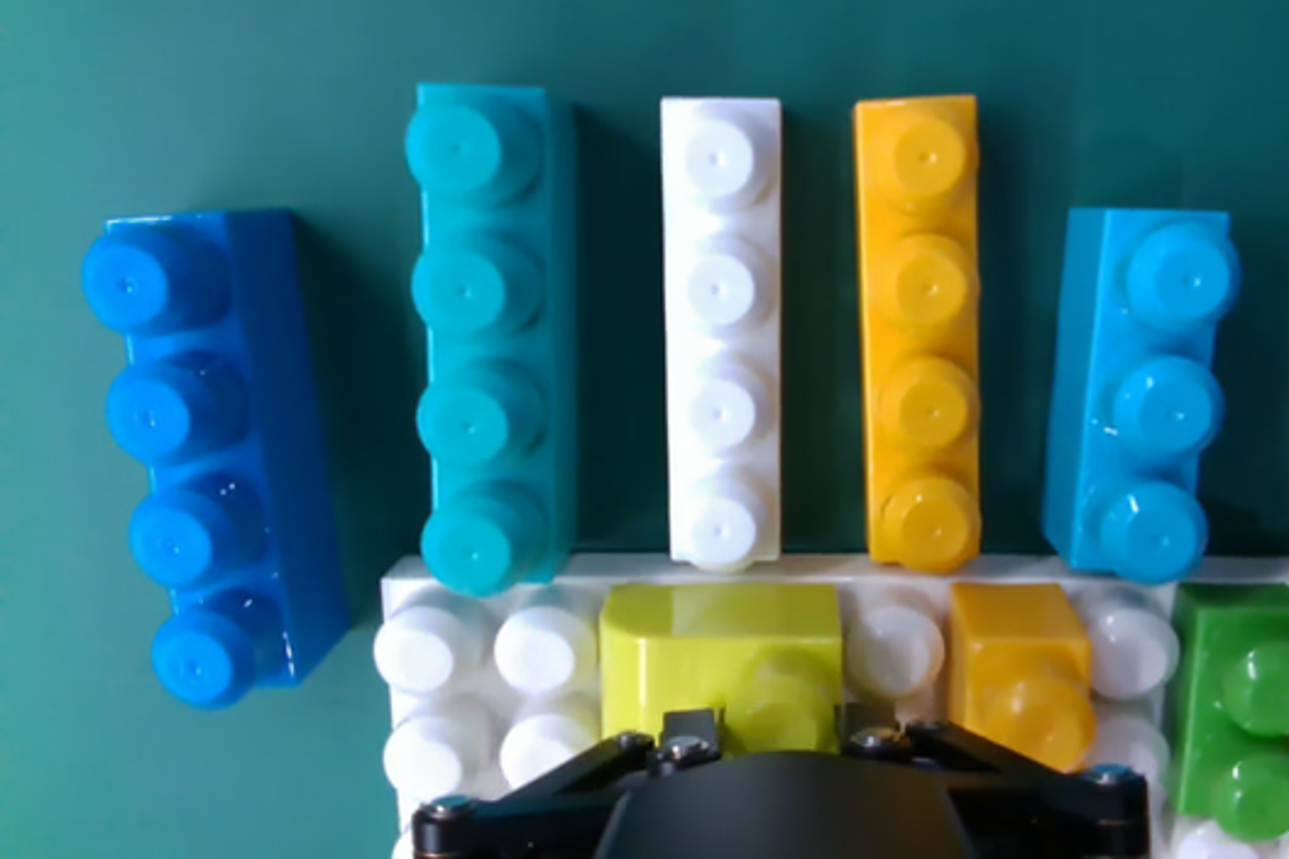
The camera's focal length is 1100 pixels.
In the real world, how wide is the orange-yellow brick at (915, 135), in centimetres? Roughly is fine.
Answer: 3 centimetres.
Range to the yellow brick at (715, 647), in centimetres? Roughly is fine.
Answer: 27 centimetres.
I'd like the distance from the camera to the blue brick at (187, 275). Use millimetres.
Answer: 263 millimetres.
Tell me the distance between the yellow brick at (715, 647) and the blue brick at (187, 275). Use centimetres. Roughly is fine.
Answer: 15 centimetres.
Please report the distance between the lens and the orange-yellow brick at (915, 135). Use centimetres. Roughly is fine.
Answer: 27 centimetres.
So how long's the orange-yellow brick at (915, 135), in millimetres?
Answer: 121 millimetres.
